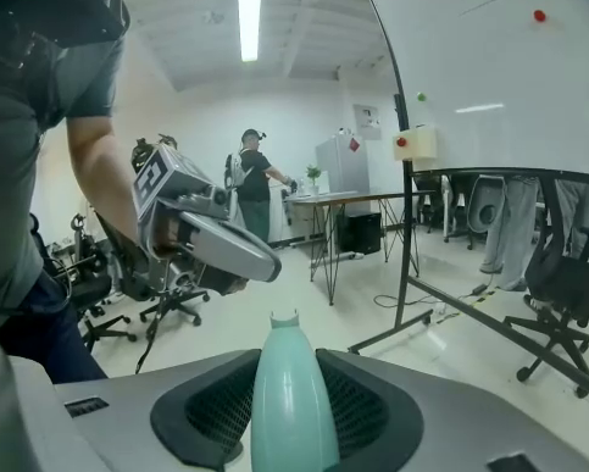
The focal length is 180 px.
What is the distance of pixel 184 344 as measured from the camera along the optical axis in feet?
3.776

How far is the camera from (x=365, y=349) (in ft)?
3.142

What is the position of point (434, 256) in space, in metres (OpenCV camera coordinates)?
(1.852, 0.238, 2.095)

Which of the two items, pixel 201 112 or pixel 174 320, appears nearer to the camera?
pixel 174 320

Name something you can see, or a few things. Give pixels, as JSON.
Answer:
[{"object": "handle", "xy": [293, 433]}]

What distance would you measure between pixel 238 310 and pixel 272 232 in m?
2.014

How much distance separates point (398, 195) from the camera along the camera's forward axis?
1.322 m

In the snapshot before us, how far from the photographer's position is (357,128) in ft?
10.670

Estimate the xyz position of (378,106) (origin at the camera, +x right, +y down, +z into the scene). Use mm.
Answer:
(1737, -2702, 3276)

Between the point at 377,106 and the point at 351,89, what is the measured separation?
63.1 cm

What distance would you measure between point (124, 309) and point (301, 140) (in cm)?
379.0

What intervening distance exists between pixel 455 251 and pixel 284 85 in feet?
12.888

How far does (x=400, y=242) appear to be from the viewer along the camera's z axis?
2.862 metres

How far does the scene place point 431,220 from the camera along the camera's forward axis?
337.5 centimetres

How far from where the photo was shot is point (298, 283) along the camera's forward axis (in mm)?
1997

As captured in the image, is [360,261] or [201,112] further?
[201,112]

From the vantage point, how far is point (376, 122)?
10.866 ft
